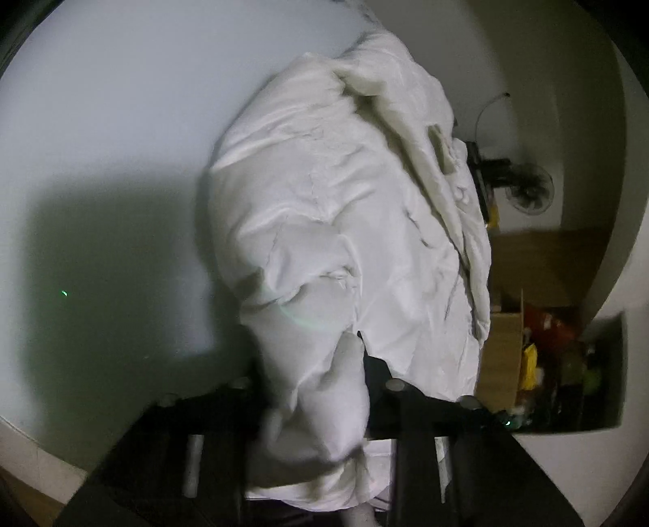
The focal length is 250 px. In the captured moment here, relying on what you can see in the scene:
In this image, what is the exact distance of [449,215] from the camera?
23.7 centimetres

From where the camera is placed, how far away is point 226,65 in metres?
0.100

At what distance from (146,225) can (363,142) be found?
137mm

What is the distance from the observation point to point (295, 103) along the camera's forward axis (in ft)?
0.346

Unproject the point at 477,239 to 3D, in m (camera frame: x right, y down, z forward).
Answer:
(0.208, -0.041, 0.286)

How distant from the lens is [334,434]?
60mm

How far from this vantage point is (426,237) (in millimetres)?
230

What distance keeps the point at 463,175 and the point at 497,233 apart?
2.561 metres

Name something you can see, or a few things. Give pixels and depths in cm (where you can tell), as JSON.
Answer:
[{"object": "cardboard box", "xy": [503, 357], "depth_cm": 139.9}, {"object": "fan", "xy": [531, 191]}, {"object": "puffy white jacket", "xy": [333, 211], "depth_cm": 11.3}]

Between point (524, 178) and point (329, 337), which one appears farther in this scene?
point (524, 178)

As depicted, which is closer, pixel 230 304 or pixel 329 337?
pixel 329 337

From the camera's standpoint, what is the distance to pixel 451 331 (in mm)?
277

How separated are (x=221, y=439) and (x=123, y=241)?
76mm

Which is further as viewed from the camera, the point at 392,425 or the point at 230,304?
the point at 230,304

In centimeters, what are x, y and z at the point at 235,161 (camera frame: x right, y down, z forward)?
(-3.4, -4.3, 8.8)

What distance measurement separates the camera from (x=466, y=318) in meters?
0.319

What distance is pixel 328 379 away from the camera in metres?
0.074

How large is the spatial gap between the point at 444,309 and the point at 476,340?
20.4 centimetres
